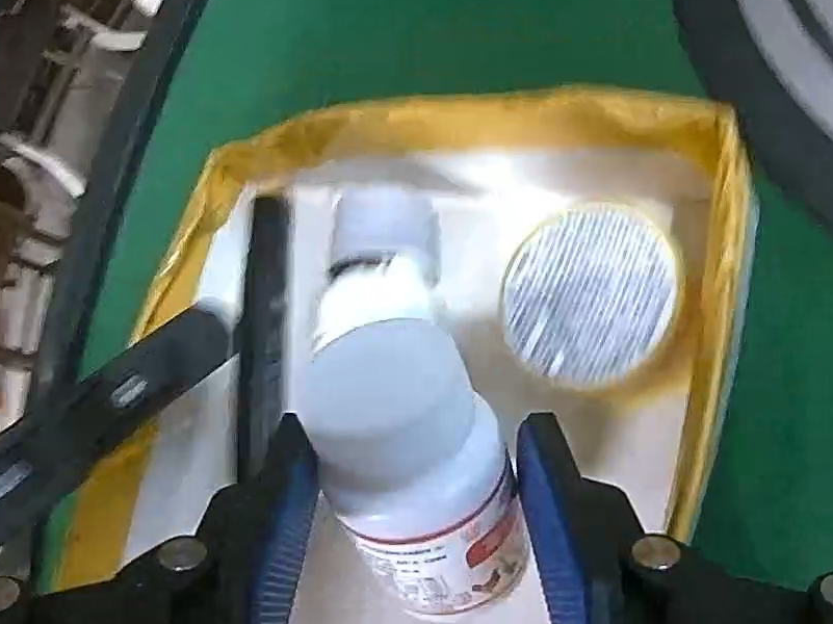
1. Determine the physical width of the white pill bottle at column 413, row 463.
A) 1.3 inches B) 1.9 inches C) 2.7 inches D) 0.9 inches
A) 1.3 inches
